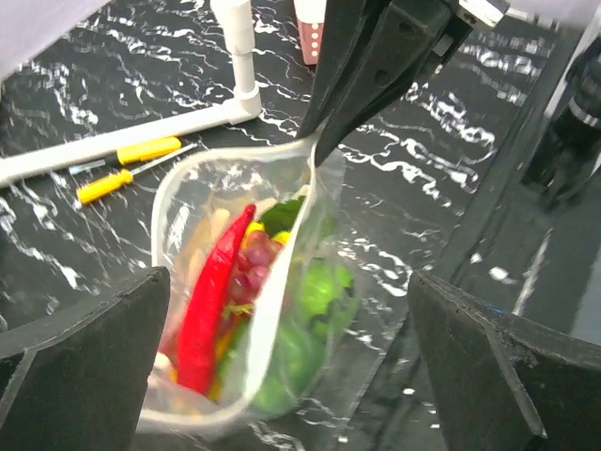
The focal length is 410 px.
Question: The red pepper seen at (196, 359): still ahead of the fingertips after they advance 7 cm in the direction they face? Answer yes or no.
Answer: no

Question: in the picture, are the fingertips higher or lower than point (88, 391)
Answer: The fingertips are higher in the picture.

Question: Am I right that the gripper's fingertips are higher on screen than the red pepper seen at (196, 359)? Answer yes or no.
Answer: Yes.

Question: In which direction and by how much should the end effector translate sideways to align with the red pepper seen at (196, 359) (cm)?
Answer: Close to 6.3 cm to the left.

